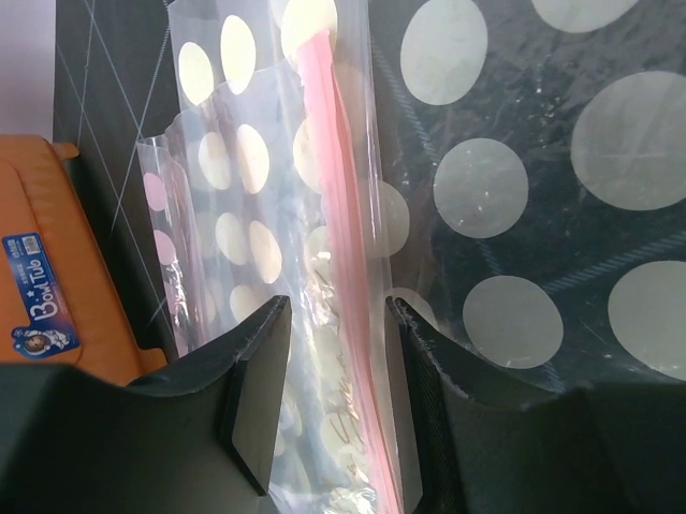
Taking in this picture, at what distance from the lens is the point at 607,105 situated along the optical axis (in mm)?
92

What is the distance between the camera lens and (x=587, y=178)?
9.9cm

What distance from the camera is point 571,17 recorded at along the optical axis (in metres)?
0.093

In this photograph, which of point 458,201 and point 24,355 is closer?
point 458,201

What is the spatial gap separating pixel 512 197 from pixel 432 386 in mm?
63

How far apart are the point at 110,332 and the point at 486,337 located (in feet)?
1.174

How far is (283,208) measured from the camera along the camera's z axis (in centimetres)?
17.3

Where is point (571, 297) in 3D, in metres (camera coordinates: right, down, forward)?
(0.060, 0.011, 0.109)

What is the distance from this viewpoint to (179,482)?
0.059 metres

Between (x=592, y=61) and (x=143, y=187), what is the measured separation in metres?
0.324

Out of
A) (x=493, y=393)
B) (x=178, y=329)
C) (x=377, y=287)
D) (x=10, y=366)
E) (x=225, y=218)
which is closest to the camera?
(x=10, y=366)

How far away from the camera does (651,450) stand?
0.031 metres

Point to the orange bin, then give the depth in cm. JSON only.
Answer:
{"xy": [63, 310], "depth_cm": 36.5}

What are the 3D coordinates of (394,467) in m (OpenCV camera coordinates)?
(0.020, 0.081, 0.160)

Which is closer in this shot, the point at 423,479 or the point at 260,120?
the point at 423,479

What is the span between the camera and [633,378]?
10.4cm

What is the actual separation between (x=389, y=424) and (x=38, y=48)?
52.8 cm

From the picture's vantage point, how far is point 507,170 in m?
0.114
